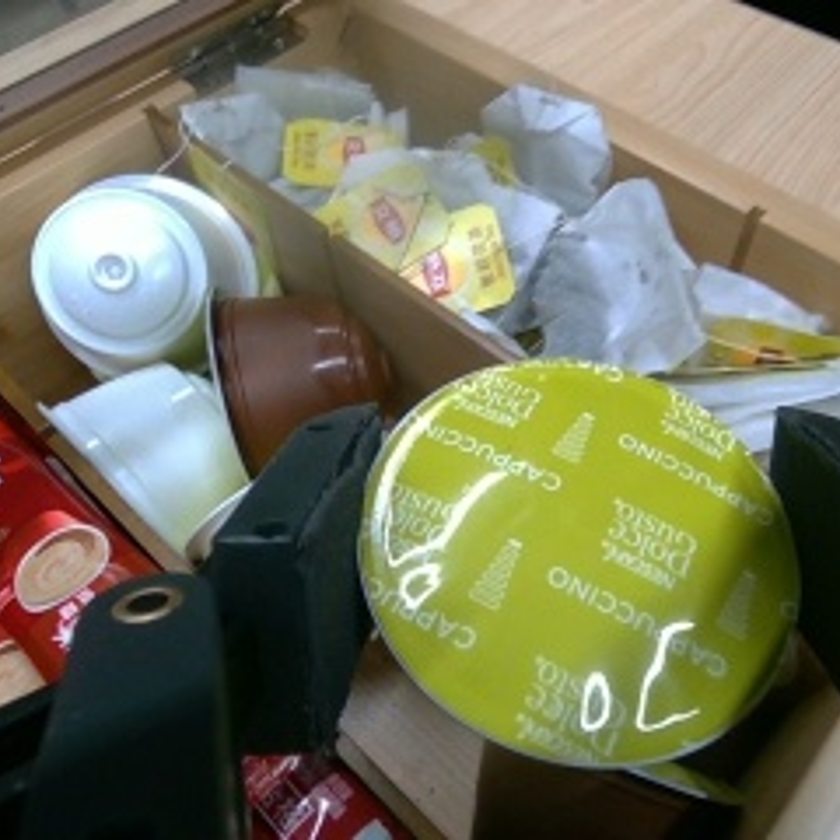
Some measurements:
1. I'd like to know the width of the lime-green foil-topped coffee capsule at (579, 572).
Around 4.5 cm
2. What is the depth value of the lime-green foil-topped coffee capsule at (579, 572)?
Around 7.4 cm
